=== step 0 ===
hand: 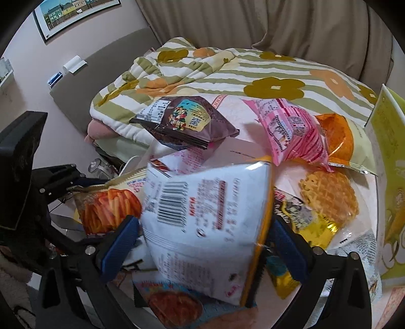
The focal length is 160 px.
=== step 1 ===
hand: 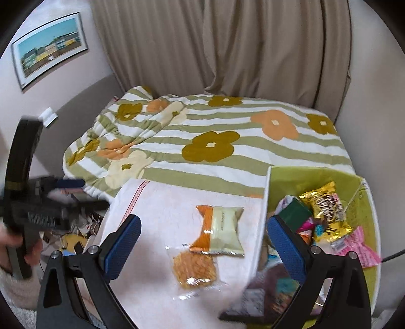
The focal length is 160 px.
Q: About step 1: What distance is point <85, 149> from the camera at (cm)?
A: It's roughly 78.1cm from the lens.
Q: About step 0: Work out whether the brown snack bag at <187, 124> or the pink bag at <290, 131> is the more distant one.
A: I think the brown snack bag.
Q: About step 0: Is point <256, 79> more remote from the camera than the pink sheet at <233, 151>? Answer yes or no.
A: yes
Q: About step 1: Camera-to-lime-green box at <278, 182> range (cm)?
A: Depth: 27.6cm.
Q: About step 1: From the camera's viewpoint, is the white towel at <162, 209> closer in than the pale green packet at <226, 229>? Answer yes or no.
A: no
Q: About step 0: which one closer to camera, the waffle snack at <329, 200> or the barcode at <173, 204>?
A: It's the barcode.
